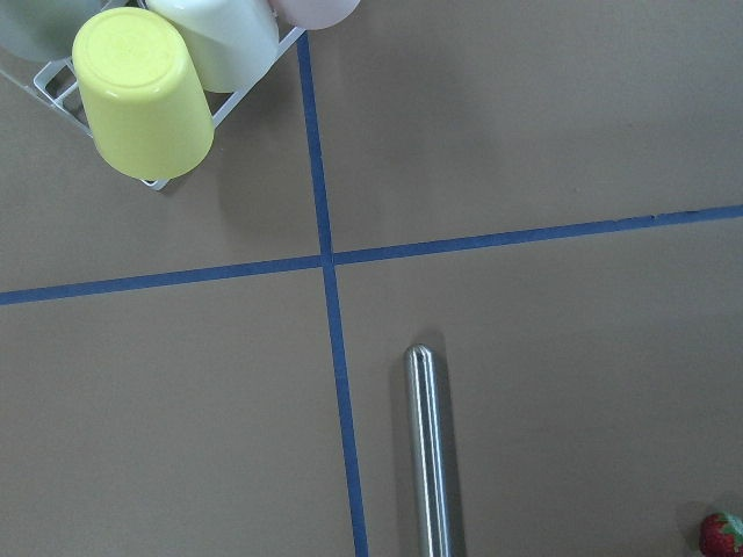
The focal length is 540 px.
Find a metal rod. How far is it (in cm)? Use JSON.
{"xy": [419, 356], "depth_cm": 40.8}
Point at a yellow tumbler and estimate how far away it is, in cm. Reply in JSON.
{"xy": [148, 115], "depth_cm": 29.3}
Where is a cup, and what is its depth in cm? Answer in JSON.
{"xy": [230, 35], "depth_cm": 31.1}
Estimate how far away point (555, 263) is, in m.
0.430
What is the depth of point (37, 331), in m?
0.421
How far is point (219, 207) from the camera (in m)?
0.430
